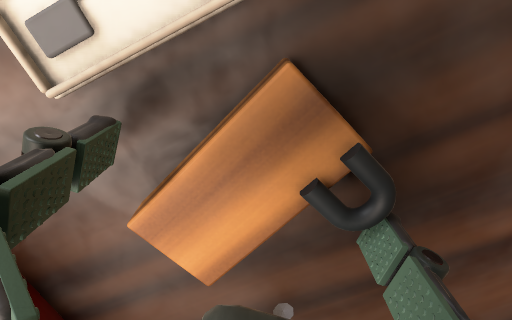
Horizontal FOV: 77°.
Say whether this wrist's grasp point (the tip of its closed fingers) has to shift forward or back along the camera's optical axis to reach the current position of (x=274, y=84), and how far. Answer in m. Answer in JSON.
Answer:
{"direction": "back", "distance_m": 0.029}

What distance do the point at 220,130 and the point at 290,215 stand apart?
5.7 cm

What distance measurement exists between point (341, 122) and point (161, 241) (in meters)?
0.113

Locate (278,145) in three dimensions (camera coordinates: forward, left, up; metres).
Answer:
(0.154, -0.011, 0.007)

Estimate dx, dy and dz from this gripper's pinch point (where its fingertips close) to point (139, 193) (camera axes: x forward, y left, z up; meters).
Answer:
(0.023, 0.065, -0.007)

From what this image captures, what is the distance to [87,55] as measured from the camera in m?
0.151

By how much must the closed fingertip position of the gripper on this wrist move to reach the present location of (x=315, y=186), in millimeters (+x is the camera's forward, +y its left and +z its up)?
(-18, -33, 1)

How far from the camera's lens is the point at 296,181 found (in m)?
0.161

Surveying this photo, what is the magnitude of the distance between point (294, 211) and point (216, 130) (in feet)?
0.189

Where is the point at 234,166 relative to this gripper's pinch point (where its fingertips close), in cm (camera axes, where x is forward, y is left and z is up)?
(-1.4, 0.6, 1.0)

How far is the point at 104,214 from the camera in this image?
200mm

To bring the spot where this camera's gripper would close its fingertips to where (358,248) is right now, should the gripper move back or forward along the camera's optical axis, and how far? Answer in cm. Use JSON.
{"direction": "forward", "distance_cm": 3.6}

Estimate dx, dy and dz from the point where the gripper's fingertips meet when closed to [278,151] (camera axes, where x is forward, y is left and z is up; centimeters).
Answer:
(-1.7, -1.5, 1.8)

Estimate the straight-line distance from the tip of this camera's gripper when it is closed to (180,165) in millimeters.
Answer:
38

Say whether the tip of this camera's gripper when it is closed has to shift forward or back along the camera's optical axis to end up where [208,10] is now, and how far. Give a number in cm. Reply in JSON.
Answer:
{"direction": "back", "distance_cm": 3.5}

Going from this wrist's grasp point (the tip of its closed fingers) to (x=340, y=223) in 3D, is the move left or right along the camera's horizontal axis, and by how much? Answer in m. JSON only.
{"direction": "right", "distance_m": 0.046}

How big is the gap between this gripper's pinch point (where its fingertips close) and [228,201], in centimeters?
1.4

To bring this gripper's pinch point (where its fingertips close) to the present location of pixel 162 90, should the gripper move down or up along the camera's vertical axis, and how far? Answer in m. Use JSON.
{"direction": "up", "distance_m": 0.050}

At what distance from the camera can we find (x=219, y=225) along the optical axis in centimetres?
17.1

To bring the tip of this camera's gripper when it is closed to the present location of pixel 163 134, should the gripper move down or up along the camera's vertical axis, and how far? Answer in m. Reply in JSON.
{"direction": "up", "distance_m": 0.028}
